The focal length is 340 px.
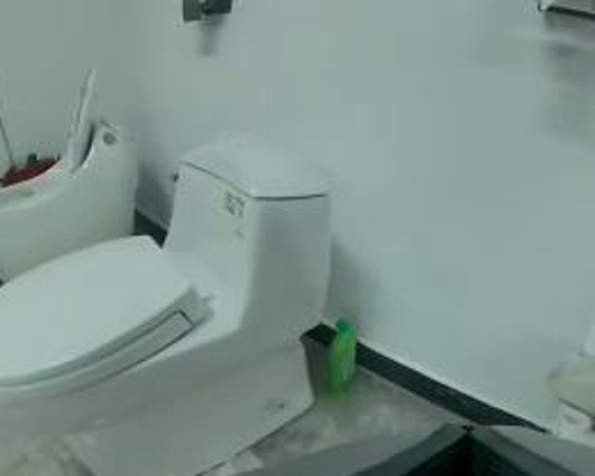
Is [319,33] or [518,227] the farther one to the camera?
[319,33]

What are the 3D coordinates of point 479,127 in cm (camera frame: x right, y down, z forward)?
(34.4, -23.3, 61.1)

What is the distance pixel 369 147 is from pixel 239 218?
1.182 feet

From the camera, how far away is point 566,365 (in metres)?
0.294

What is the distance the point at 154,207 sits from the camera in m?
1.932

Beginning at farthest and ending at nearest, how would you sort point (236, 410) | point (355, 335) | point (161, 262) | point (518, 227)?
1. point (355, 335)
2. point (236, 410)
3. point (161, 262)
4. point (518, 227)

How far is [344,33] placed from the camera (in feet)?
2.650

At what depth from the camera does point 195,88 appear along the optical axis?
1.375 m

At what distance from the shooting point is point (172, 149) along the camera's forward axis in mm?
1618

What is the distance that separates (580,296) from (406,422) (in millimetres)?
597

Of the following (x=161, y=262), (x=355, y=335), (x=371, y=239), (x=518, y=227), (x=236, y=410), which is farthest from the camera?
(x=355, y=335)

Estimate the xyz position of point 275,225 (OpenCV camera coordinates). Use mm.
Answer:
(-38, -22, 645)

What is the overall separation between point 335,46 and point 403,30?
20.2cm

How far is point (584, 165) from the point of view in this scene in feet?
1.541

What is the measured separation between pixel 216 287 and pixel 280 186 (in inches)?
10.03

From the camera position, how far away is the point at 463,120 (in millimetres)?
635

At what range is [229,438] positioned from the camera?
813 millimetres

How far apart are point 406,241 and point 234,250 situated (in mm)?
394

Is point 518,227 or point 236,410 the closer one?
point 518,227

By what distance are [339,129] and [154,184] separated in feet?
4.173

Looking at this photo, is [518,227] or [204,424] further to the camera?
[204,424]

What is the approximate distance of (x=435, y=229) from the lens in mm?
747

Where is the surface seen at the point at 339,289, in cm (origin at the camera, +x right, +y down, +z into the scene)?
(11.9, 15.2, 104.3)
